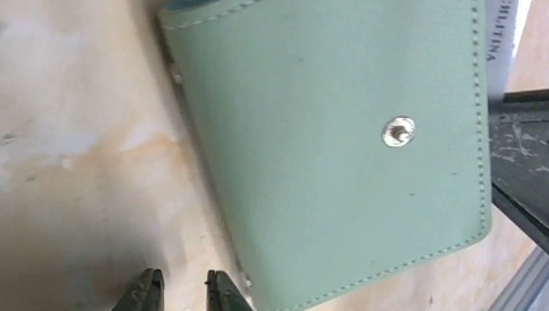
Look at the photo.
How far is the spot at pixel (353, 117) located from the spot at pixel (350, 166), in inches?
0.6 in
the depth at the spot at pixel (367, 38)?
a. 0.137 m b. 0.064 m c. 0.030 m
a.
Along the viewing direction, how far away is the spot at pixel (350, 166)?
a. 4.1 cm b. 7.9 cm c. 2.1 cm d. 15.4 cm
d.
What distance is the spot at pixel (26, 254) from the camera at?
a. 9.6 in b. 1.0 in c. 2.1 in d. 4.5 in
d.
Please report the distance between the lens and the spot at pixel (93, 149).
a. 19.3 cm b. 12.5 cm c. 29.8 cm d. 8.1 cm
b.
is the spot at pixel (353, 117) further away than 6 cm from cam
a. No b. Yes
b.
